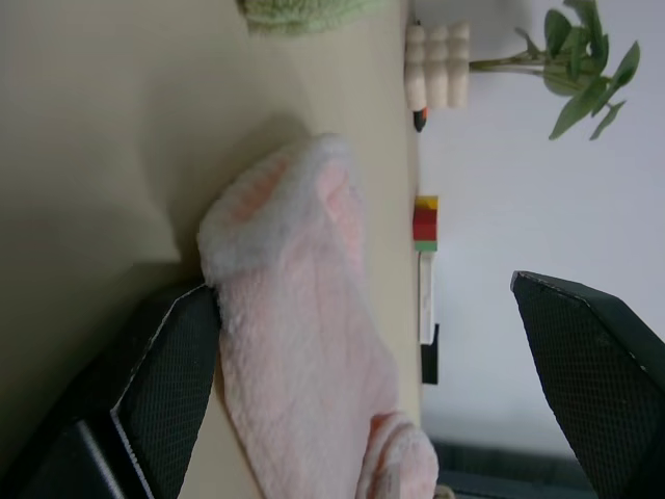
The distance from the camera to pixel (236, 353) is 89 mm.
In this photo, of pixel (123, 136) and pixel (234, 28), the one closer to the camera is pixel (123, 136).
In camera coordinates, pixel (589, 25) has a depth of 499 mm.
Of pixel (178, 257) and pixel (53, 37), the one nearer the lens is pixel (53, 37).
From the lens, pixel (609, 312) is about 71 mm away.
